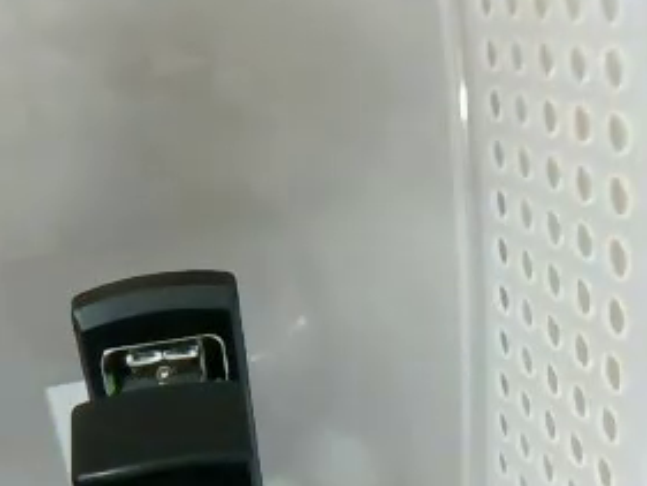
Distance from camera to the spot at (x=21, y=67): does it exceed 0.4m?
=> no
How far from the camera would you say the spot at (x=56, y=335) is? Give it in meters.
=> about 0.194m
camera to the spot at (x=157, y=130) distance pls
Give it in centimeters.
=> about 18.8cm
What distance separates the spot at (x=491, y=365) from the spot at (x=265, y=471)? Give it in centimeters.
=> about 6.7cm
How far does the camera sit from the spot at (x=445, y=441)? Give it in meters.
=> about 0.228m
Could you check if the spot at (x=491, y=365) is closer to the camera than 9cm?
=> no
